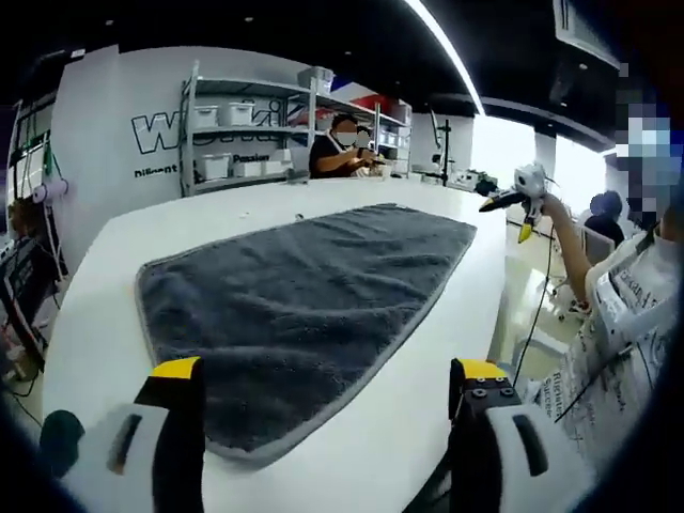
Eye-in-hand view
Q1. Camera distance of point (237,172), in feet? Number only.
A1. 7.4

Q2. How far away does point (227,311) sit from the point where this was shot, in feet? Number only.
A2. 0.7

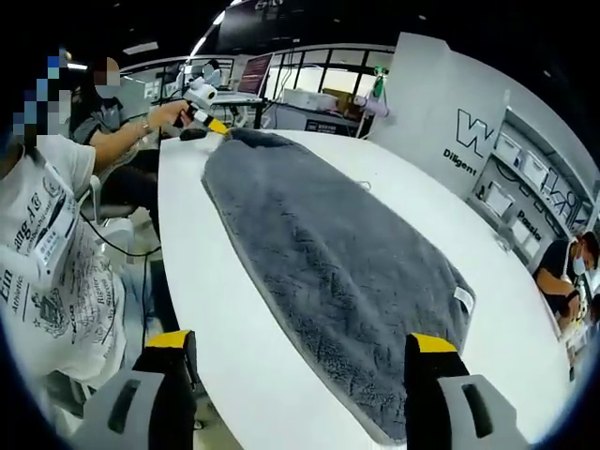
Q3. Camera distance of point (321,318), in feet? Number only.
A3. 0.6

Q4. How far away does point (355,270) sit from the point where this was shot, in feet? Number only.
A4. 0.8

